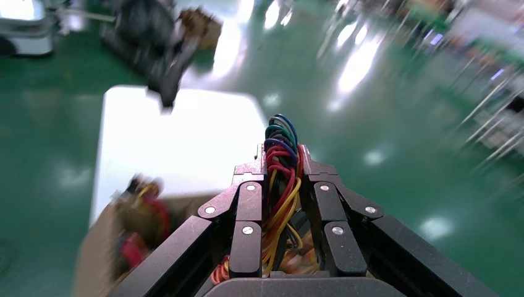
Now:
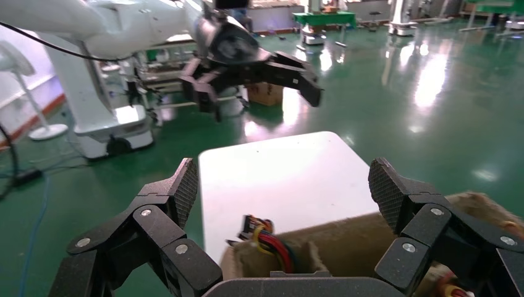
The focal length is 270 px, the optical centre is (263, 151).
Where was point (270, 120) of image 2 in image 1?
[200, 65]
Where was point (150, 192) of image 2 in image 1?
moved
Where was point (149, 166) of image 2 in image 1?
[43, 81]
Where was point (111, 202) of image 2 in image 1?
out of view
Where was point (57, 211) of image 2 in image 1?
out of view
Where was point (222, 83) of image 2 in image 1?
moved
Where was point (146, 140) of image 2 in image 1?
[41, 47]
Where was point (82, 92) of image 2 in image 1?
out of view
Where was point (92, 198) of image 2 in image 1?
out of view
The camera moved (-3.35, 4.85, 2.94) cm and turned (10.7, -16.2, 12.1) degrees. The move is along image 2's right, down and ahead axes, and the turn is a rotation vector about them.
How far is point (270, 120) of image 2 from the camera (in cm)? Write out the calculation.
In image 1: (200, 65)
Lens distortion: small
Without the rotation = (200, 65) rotated by (-10.7, 16.2, -12.1) degrees = (268, 126)
Parallax in y = 126 - 120 = 6 px, too small to triangulate
Depth ≈ 269.4 cm
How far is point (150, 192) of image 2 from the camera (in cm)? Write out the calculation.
In image 1: it moved, so can't triangulate
Depth ≈ 11.3 cm
